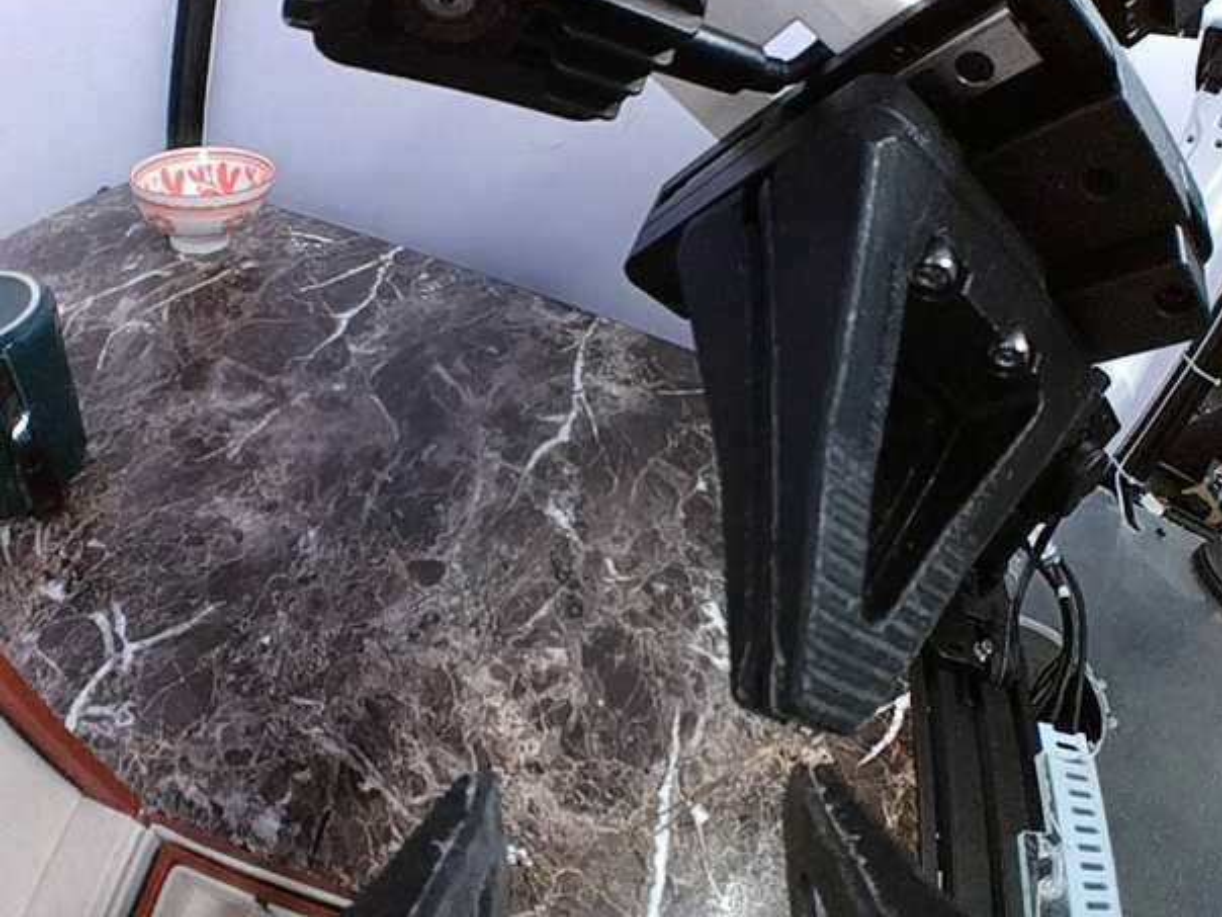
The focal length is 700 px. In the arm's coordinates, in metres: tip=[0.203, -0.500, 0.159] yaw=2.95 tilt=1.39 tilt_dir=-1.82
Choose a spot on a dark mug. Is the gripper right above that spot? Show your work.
Dark mug: at (43, 430)
Going straight down, the gripper lands: below the image
Error right in the image ≈ -0.239 m
Error up in the image ≈ 0.143 m
Image right, in the arm's axes = (cos(yaw), sin(yaw)) = (cos(2.95), sin(2.95)) = (-0.982, 0.190)
Image up, in the arm's axes = (-sin(yaw), cos(yaw)) = (-0.190, -0.982)
Move = error right · image right + error up · image up = -0.239 · (-0.982, 0.190) + 0.143 · (-0.190, -0.982) = (0.208, -0.186) m
Target = tip + move = (0.203, -0.500) + (0.208, -0.186) = (0.411, -0.686) m
Length of the move = √(0.208² + (-0.186)²) = 0.279 m
Lined up (within 0.02 m)? 0.279 ≥ 0.02, so no
